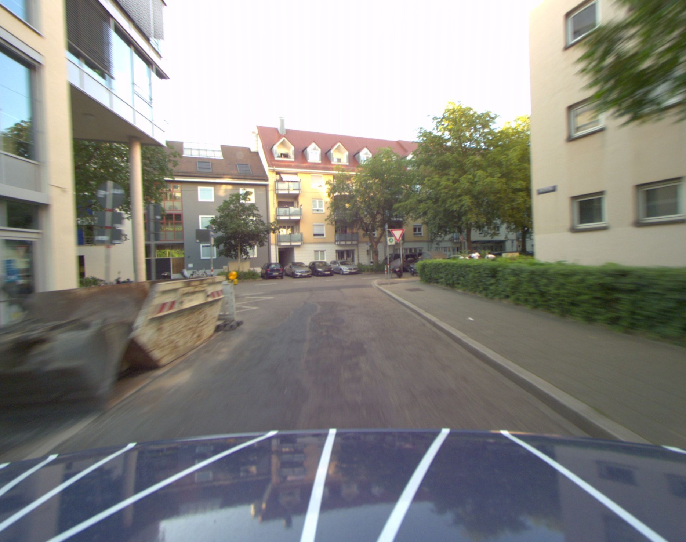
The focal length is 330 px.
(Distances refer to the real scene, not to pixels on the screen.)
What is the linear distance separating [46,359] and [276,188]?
113 feet

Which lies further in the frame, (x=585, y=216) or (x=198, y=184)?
(x=198, y=184)

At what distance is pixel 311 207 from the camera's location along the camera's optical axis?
124 feet

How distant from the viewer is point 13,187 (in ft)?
23.6

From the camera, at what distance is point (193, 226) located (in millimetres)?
32835

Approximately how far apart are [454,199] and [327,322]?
2083 cm

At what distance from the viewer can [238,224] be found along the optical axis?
88.4ft

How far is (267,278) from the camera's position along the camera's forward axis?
99.7ft

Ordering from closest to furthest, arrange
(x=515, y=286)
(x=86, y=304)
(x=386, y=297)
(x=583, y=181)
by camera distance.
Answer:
(x=86, y=304) → (x=515, y=286) → (x=583, y=181) → (x=386, y=297)

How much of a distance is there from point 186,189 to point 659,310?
35.1m

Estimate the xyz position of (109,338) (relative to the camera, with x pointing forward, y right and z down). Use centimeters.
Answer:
(362, -258, 74)

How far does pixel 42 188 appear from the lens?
305 inches

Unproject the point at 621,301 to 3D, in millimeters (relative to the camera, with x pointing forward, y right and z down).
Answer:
(5884, 4753, 516)

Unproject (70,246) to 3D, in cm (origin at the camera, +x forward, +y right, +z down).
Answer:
(847, -711, -66)

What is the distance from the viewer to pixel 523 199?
22264 millimetres

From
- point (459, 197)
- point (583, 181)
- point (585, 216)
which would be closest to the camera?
point (583, 181)

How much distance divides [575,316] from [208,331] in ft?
24.4

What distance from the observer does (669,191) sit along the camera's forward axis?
27.4ft

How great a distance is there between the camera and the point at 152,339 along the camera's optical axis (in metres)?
4.78

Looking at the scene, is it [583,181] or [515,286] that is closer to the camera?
[515,286]

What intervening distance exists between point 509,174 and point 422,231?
19908 mm

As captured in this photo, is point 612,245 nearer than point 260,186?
Yes

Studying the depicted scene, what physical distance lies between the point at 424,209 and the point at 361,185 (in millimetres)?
7771
